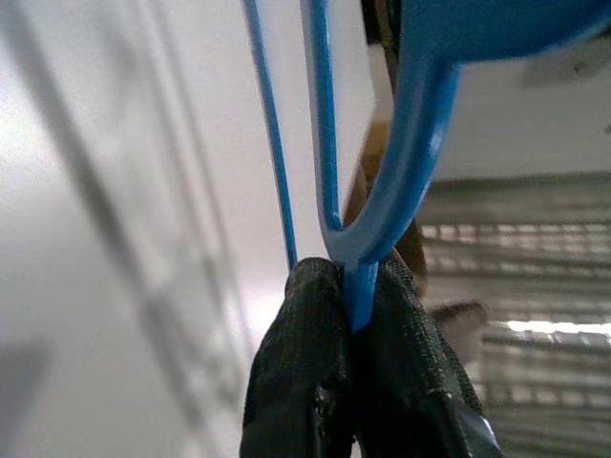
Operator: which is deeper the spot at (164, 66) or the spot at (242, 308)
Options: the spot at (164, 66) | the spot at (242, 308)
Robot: the spot at (242, 308)
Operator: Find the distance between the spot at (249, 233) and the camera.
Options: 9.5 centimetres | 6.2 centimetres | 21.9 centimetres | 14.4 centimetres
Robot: 21.9 centimetres
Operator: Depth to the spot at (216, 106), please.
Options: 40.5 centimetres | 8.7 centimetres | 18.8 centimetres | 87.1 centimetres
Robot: 18.8 centimetres
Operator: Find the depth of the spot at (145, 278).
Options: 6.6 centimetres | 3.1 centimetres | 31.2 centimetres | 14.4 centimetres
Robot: 14.4 centimetres
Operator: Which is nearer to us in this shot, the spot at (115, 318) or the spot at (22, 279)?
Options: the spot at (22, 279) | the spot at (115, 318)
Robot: the spot at (22, 279)
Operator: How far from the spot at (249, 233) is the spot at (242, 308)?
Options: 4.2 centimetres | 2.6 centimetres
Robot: 4.2 centimetres
